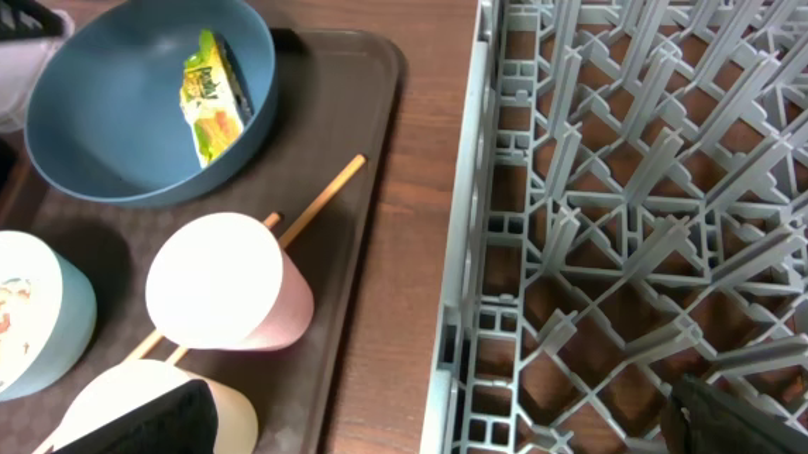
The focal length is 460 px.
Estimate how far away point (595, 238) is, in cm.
30.3
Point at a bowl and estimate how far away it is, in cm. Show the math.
Position in the image: (107, 131)
Edge pixels: (30, 102), (275, 102)
Size in the image = 275 − 30 = 245 px
Real size ≈ 19.6 cm
Depth = focal length × real size ÷ size in the image = 460 × 19.6 ÷ 245 = 36.8 cm
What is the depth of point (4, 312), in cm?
33.6
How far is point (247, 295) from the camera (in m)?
0.239
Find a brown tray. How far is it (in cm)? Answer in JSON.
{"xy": [340, 65], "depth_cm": 39.8}
